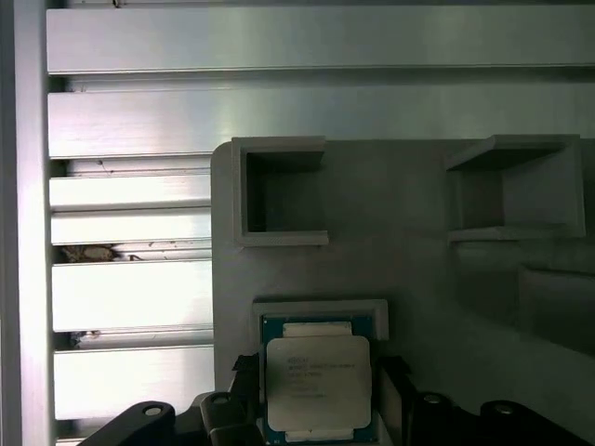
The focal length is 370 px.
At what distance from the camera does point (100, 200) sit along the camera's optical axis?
0.170 m

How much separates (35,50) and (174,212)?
9.9cm

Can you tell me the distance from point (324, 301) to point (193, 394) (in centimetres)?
7.6

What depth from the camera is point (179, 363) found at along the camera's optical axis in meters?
0.168

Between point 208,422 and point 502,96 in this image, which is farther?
point 502,96

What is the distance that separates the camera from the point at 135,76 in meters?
0.172

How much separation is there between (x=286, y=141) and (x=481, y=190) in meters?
0.098

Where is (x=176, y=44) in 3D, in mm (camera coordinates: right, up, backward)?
(-57, 87, -172)

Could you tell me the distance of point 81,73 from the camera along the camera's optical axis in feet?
0.560

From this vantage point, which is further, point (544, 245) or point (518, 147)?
point (544, 245)

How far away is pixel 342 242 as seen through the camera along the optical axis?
0.548 feet

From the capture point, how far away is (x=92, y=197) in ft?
0.556

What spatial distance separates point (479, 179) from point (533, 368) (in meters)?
0.092

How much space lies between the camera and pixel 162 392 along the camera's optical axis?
0.551 ft

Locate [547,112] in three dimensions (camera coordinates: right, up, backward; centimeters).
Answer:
(12.2, 5.6, -17.8)

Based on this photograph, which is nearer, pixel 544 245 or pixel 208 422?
pixel 208 422

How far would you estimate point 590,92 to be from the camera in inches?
7.07
